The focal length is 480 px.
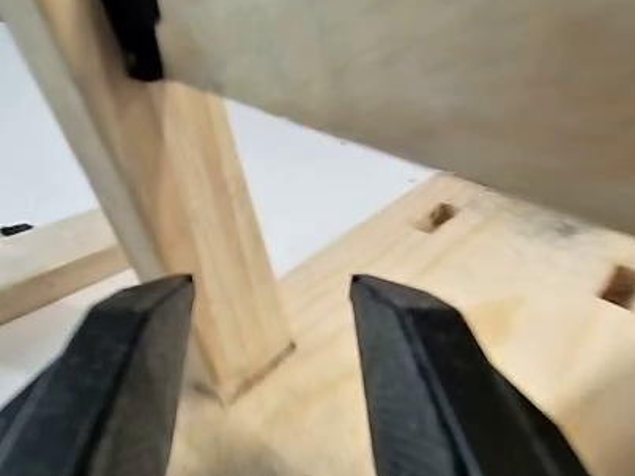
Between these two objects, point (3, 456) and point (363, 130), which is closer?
point (3, 456)

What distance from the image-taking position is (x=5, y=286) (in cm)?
18.8

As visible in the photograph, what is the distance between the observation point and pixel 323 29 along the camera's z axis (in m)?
0.08

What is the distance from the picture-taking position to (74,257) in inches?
8.19

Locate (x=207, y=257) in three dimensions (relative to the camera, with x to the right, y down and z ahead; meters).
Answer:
(-0.031, 0.006, 0.133)

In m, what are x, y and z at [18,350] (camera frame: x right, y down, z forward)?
(-0.123, 0.046, 0.181)

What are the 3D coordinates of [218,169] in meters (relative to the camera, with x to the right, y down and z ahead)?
(-0.027, -0.019, 0.130)

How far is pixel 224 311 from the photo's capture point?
14.1 cm

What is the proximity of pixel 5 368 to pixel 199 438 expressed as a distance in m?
0.10

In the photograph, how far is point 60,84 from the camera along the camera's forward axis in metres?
0.10

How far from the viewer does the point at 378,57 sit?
0.08 meters

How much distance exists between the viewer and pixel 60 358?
0.06 m

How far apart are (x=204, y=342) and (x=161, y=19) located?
87 millimetres

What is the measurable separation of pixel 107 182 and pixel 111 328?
0.196ft

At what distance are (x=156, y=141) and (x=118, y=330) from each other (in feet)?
0.20

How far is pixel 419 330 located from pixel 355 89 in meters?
0.04

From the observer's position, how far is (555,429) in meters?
0.06

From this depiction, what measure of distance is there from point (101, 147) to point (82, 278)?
0.13 m

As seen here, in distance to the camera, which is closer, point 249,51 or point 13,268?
point 249,51

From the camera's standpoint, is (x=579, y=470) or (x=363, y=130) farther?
(x=363, y=130)

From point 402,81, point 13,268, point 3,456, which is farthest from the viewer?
point 13,268

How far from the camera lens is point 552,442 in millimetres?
62

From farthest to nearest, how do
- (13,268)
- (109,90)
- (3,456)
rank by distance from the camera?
(13,268)
(109,90)
(3,456)
